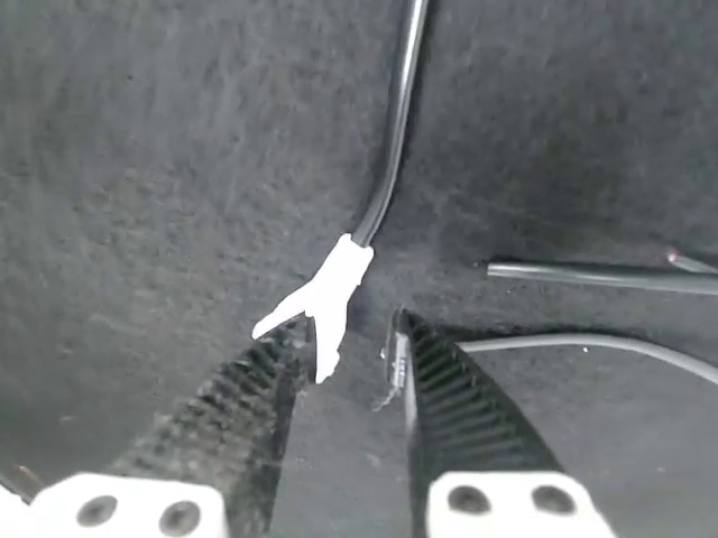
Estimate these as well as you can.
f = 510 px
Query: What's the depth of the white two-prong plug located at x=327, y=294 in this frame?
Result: 5.3 in.
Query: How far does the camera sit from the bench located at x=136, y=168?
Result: 4.8 in.
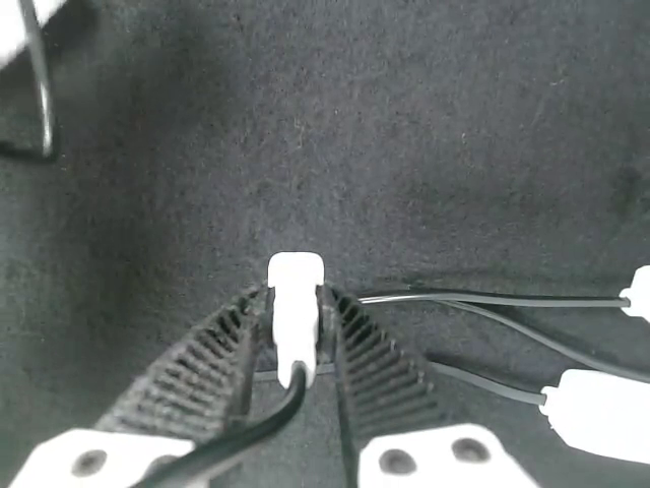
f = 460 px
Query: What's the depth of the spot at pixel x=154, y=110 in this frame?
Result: 7.5 in.
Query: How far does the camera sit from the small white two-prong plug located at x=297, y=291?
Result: 5.0 in.
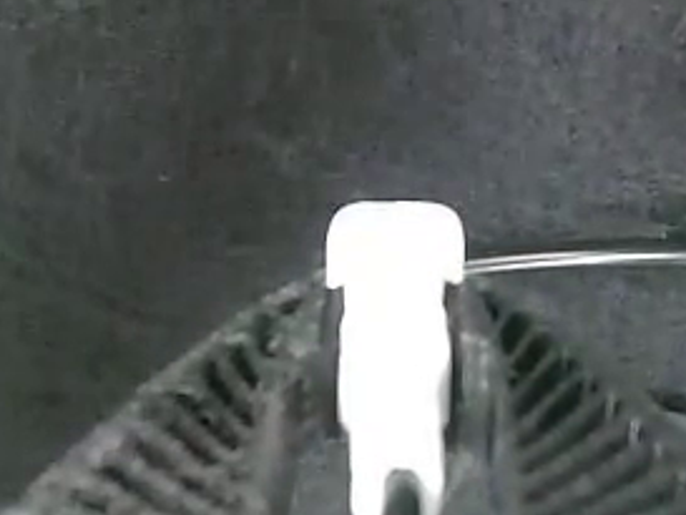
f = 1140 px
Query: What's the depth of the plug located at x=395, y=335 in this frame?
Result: 4.9 in.
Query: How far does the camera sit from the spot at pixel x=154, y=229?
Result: 8.0 in.
